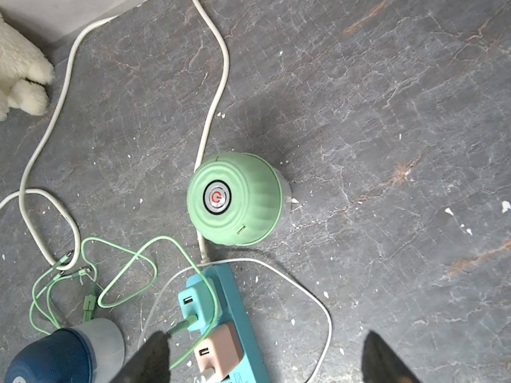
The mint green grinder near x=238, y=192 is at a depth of twenty-six centimetres.
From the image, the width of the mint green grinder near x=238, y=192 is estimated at nine centimetres.
